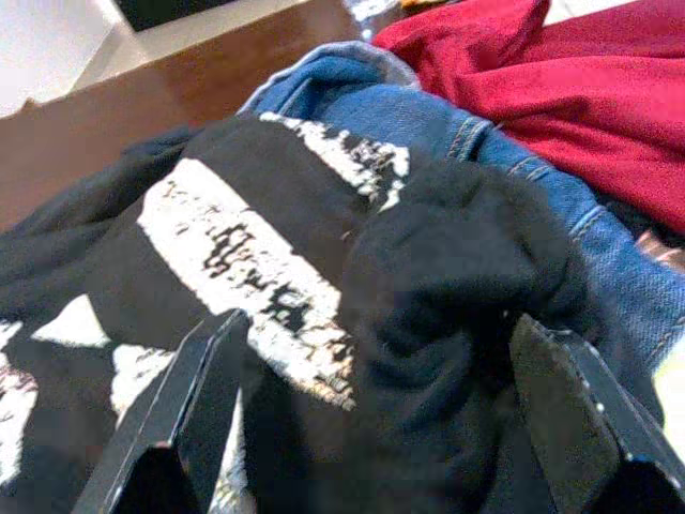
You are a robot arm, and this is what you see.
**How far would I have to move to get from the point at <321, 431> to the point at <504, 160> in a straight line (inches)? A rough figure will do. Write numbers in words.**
five inches

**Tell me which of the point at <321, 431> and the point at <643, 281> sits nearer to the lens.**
the point at <321, 431>

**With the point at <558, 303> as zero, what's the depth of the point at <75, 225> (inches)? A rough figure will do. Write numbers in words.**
four inches

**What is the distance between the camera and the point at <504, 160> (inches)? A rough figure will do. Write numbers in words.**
seven inches

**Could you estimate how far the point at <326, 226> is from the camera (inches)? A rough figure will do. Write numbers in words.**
six inches

